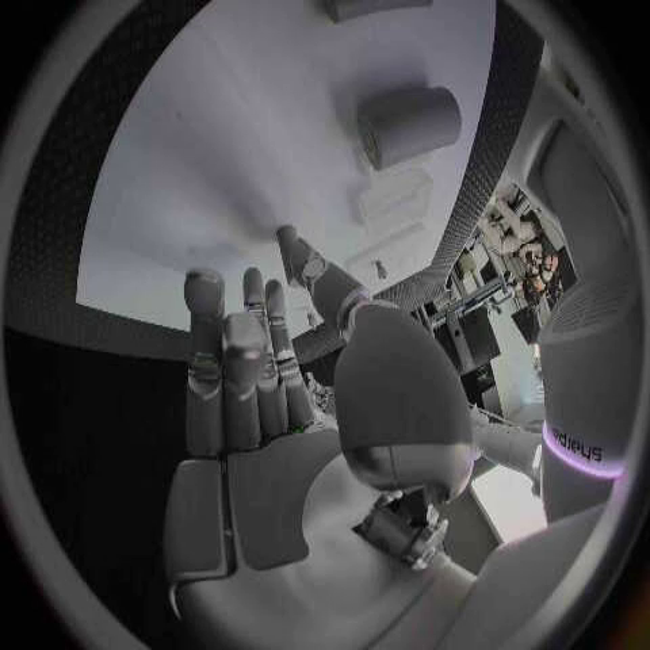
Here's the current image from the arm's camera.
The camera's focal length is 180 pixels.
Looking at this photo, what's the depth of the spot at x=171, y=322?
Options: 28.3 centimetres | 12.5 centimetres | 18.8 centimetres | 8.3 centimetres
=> 18.8 centimetres
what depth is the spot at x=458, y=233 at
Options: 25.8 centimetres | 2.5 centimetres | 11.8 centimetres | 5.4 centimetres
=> 25.8 centimetres
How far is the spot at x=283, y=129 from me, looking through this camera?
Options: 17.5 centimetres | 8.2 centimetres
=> 8.2 centimetres
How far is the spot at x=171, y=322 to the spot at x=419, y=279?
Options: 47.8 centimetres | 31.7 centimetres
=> 47.8 centimetres
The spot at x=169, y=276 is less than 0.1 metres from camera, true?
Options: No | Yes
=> No
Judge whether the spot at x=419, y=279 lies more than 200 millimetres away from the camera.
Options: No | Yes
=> Yes
